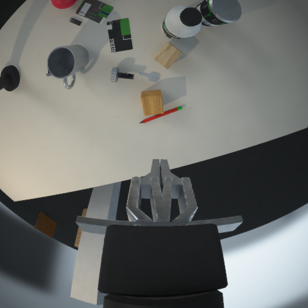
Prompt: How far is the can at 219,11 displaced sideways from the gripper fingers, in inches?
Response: Right: 4.3 inches.

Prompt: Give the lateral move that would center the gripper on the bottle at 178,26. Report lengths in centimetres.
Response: Right: 3.4 centimetres.

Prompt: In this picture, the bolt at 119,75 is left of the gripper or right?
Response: Left.

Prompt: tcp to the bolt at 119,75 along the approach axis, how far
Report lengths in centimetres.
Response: About 27.1 centimetres.

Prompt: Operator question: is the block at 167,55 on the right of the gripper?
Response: Yes.

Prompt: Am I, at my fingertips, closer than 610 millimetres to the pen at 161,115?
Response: Yes.

